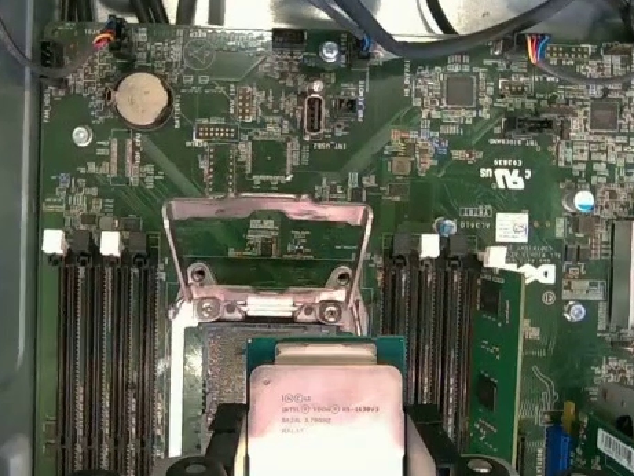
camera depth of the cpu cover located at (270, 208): 205 millimeters.
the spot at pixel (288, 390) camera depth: 154 millimeters.
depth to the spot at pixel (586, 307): 221 millimeters.
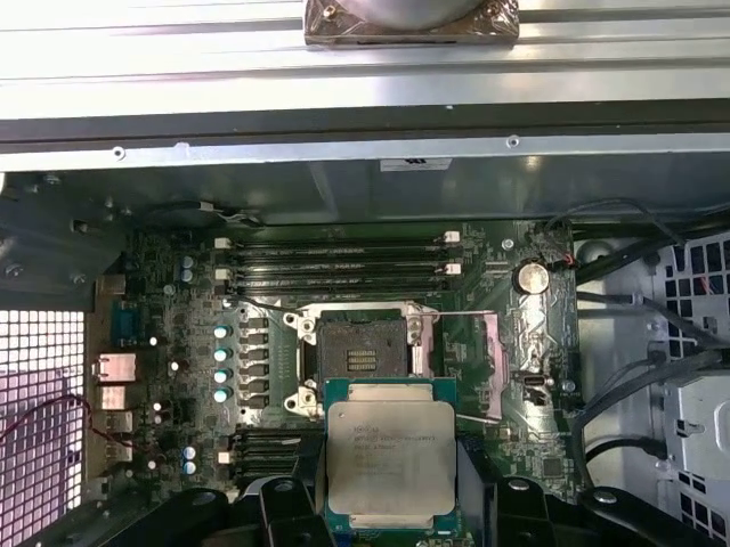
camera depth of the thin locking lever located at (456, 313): 297 millimeters.
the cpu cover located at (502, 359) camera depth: 296 millimeters.
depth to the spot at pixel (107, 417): 281 millimeters.
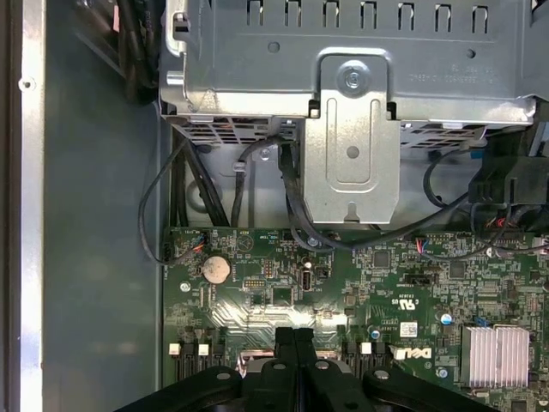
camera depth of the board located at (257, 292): 253 millimeters.
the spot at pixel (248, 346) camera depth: 253 millimeters.
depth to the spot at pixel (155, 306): 244 millimeters.
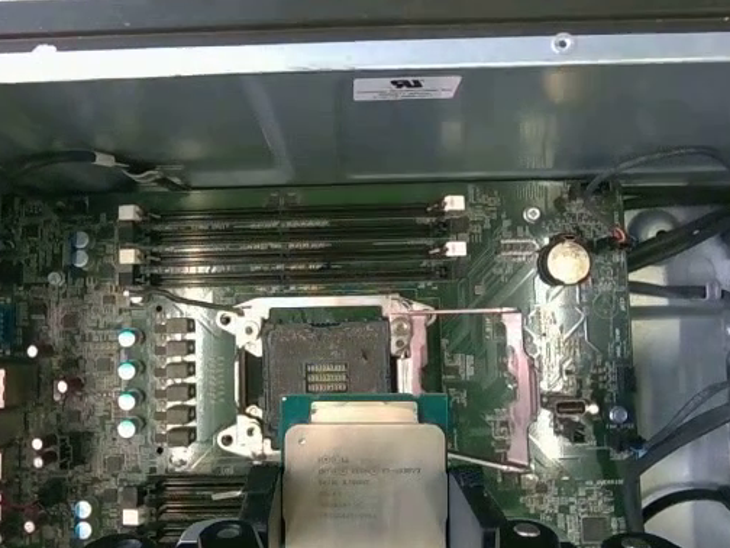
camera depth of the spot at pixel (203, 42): 125 millimeters.
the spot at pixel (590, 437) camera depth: 272 millimeters.
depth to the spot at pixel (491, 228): 277 millimeters.
